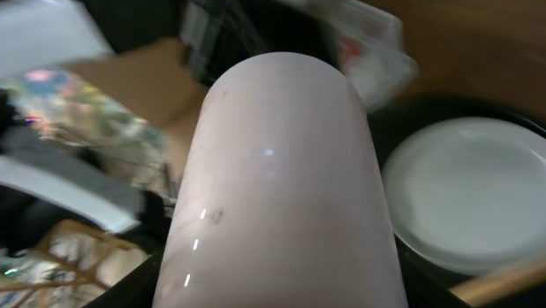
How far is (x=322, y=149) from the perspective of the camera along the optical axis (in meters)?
0.078

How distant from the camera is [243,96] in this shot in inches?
3.54

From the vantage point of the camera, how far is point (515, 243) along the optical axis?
0.295m

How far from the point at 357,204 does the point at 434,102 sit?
41.6 centimetres

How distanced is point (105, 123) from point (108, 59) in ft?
4.915

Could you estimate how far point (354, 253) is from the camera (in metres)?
0.068

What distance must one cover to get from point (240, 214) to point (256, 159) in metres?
0.015

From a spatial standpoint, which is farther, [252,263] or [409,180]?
[409,180]

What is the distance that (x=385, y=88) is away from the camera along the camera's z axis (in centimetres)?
49.6

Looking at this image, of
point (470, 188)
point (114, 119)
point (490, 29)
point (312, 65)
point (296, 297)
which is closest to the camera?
point (296, 297)

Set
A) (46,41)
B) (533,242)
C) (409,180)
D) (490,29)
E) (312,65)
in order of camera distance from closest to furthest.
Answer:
(312,65) → (46,41) → (533,242) → (409,180) → (490,29)

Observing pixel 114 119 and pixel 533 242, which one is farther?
pixel 114 119

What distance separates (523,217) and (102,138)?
2381 millimetres

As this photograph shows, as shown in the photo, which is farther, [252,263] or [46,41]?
[46,41]

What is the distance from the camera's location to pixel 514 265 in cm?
28.8

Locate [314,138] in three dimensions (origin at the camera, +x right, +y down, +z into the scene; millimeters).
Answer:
(11, -4, 79)

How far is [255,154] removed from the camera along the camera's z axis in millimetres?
77

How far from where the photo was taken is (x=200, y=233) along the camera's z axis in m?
0.072

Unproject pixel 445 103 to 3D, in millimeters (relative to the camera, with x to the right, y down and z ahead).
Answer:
(249, -73, 410)

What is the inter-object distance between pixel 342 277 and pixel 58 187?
1.417 ft

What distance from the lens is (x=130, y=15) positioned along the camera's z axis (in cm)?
23.6

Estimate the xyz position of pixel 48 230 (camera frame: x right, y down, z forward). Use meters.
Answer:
(-1.109, 0.377, 1.401)

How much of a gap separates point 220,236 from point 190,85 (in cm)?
93.0
